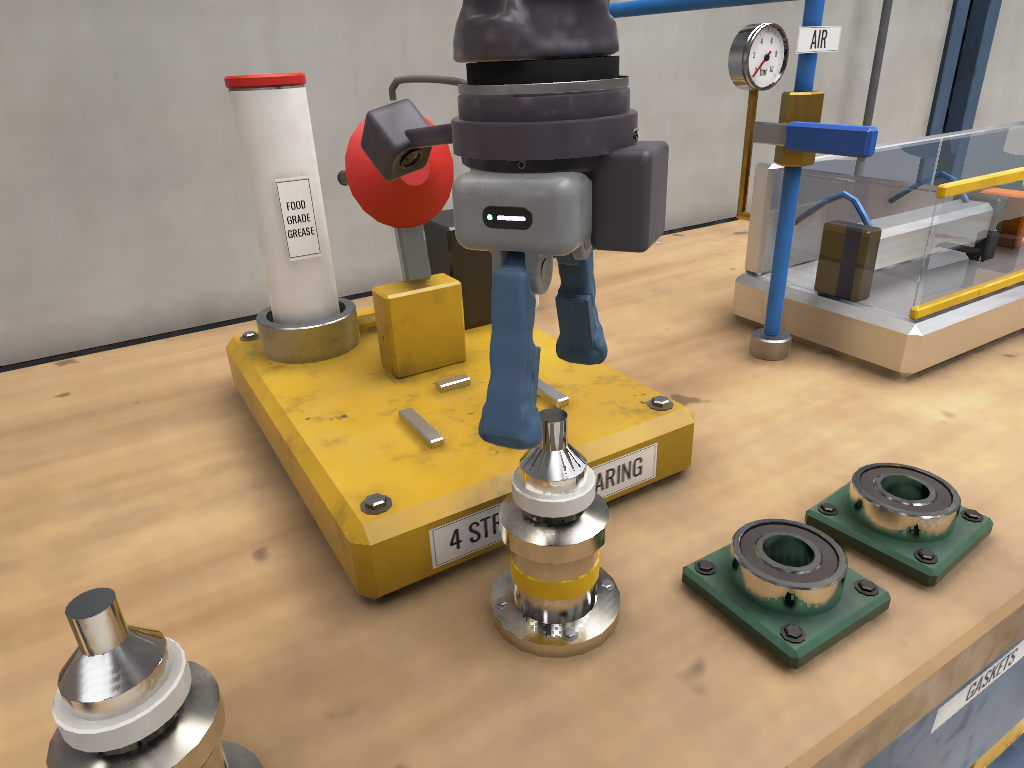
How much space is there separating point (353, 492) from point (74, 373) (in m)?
0.45

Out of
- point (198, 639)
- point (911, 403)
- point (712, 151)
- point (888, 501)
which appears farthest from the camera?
point (712, 151)

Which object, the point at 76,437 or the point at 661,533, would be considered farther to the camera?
the point at 76,437

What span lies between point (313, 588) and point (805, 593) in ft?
0.84

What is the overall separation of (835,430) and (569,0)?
0.40m

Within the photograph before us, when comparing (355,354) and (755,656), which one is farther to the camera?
(355,354)

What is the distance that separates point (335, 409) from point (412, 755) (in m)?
0.24

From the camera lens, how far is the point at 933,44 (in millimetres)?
1279

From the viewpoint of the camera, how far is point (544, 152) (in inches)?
9.17

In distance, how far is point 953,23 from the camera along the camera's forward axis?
1.27 m

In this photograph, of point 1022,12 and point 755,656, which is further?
point 1022,12

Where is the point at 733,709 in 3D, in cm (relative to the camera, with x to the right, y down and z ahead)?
(9.8, 14.3, 30.5)

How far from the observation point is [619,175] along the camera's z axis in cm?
24.2

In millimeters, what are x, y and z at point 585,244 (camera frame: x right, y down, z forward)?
(32, -60, 297)

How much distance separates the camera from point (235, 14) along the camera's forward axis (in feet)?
2.27

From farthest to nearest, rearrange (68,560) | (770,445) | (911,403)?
(911,403)
(770,445)
(68,560)

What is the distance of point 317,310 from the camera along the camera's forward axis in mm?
547

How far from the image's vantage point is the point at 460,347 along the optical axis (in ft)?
1.74

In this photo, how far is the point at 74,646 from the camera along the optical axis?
13.93 inches

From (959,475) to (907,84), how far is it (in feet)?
3.65

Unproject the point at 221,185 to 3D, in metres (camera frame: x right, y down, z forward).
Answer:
(-0.310, -0.212, 0.740)

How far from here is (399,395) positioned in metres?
0.49

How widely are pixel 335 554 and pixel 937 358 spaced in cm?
52.2
